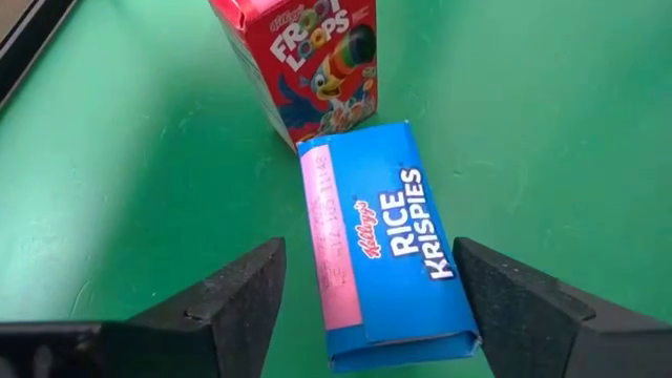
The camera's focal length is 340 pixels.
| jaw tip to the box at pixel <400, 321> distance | 1 in. |
